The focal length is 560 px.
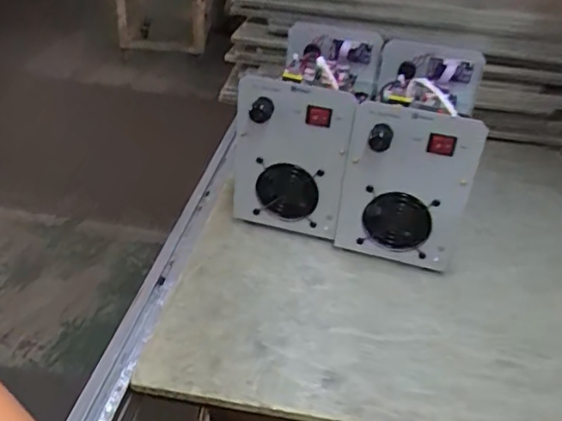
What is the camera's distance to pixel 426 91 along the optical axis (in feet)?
2.500

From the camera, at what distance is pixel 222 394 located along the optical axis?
0.564 meters

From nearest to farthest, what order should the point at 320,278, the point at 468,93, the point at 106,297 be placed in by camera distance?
1. the point at 320,278
2. the point at 468,93
3. the point at 106,297

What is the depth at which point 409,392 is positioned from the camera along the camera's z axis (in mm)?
585

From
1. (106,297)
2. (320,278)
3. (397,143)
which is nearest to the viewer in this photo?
(397,143)

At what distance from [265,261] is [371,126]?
0.229 meters

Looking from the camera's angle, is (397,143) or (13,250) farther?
(13,250)

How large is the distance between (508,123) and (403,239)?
477 mm

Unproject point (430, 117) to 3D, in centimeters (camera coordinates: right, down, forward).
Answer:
(16.7, -10.4, 62.7)

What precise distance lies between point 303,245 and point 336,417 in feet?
0.907

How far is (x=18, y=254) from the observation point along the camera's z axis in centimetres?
196.0

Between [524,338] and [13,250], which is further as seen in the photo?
[13,250]

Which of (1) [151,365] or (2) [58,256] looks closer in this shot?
(1) [151,365]

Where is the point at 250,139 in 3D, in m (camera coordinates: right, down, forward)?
(-0.039, -0.091, 0.725)

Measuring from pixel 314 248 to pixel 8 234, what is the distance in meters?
1.639

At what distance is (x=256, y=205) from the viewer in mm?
780

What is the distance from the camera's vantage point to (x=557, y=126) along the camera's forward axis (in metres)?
1.147

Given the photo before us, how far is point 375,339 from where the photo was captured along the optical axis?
0.643 meters

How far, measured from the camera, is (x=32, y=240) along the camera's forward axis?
79.27 inches

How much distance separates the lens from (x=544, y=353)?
65.0 centimetres

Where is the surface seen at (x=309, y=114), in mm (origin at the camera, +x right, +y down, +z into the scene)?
(34, -114, 671)

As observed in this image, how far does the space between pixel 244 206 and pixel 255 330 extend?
208mm

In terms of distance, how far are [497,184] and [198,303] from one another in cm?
57.1
